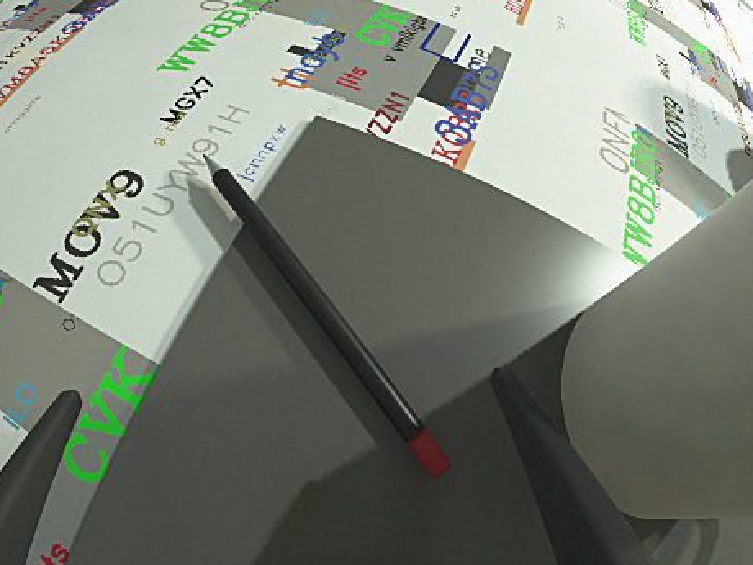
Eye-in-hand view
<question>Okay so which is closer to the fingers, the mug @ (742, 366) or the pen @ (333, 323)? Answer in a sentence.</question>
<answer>The pen is nearer.</answer>
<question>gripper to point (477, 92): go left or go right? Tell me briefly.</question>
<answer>Right, judging by the image.</answer>
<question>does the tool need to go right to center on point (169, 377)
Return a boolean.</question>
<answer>false</answer>
